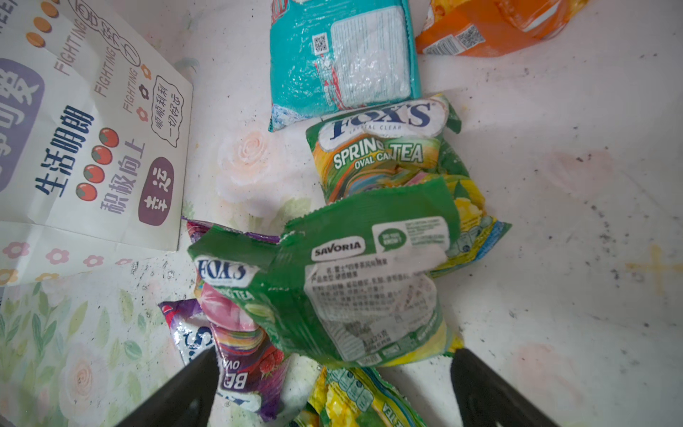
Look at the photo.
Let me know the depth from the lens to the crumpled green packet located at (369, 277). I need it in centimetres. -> about 8.7 cm
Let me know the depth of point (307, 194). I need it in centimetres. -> about 23.4 cm
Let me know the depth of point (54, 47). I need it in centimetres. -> about 18.7 cm
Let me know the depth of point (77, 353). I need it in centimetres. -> about 33.2 cm
